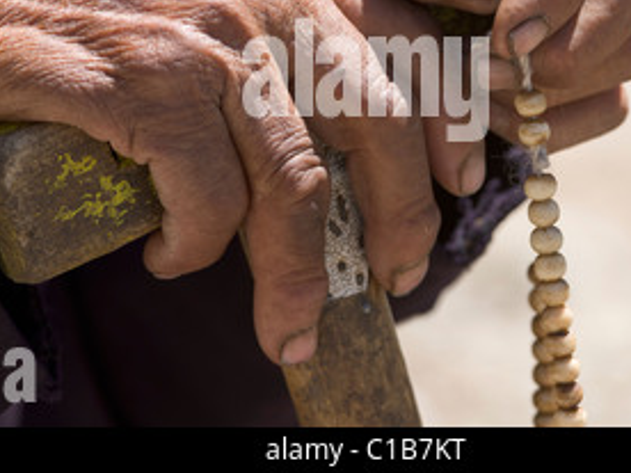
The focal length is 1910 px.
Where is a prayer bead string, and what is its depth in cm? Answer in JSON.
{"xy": [547, 277], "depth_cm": 59.0}
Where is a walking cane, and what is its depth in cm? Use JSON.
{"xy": [120, 206], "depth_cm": 53.3}
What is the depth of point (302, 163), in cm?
53.6
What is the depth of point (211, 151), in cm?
52.6
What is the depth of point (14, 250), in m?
0.529
